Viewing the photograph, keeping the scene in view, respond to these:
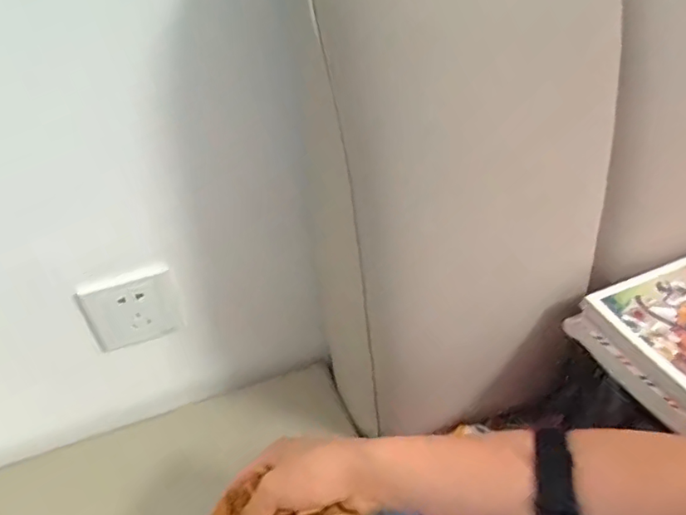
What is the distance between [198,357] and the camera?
0.68m

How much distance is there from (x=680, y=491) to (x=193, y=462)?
54.3 cm

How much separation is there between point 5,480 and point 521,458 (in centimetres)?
57.6

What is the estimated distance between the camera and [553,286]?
1.670ft

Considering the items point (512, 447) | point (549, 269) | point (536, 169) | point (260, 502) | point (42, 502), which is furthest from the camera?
point (42, 502)

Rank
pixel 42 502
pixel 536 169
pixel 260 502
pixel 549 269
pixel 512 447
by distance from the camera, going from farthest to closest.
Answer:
pixel 42 502
pixel 549 269
pixel 536 169
pixel 260 502
pixel 512 447

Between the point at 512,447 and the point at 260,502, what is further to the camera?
the point at 260,502

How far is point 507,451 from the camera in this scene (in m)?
0.36

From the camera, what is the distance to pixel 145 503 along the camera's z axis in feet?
2.13

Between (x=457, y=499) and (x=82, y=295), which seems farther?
(x=82, y=295)

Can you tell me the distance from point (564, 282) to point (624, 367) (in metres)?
0.10

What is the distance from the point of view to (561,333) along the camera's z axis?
0.47 m

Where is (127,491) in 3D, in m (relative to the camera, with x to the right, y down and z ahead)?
(-0.263, 0.285, 0.649)

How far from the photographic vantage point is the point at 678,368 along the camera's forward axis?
1.315ft

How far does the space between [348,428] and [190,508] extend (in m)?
0.22

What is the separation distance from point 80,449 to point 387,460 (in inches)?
18.01

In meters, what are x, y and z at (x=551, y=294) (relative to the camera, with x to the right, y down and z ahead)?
(0.202, 0.036, 0.517)

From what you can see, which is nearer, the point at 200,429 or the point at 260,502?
the point at 260,502

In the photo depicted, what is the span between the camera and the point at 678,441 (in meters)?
0.33

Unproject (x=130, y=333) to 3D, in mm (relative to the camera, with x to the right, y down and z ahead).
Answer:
(-222, 80, 556)

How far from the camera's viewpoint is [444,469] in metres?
0.36

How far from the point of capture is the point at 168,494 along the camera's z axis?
2.164 feet

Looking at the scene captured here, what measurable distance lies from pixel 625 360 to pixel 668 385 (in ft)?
0.12
